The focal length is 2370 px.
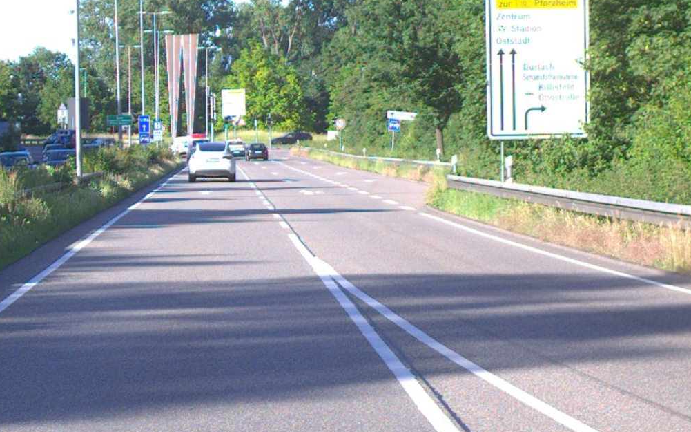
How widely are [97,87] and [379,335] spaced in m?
47.4

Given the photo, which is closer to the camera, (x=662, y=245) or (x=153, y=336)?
(x=153, y=336)

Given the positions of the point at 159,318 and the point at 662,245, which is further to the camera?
the point at 662,245

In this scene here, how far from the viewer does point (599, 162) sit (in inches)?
1714

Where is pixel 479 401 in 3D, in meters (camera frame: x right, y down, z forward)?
(0.84, 1.16, 15.00)

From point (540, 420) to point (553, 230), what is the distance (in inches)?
980

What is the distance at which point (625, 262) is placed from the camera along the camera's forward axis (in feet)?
106

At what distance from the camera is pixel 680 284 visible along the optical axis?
2753 centimetres

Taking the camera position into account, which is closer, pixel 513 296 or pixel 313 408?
pixel 313 408

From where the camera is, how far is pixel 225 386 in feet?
51.3

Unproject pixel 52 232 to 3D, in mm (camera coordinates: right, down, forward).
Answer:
(-4610, 255, 37054)

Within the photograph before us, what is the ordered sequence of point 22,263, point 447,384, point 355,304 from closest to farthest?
point 447,384 < point 355,304 < point 22,263

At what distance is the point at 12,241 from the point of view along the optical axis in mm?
32977

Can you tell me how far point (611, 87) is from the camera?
51.2 m

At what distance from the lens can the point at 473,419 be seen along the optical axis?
14078mm

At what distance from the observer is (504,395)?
15404 mm

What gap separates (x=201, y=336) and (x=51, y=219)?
63.6ft

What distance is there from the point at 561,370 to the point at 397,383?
180cm

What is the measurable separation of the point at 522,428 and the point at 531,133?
38.2m

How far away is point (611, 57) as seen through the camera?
51.1 m

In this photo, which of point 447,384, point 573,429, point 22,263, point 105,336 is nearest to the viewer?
point 573,429

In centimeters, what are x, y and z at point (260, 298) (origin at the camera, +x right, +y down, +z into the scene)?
(-87, 84, 2435)

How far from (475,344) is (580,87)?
3288 centimetres
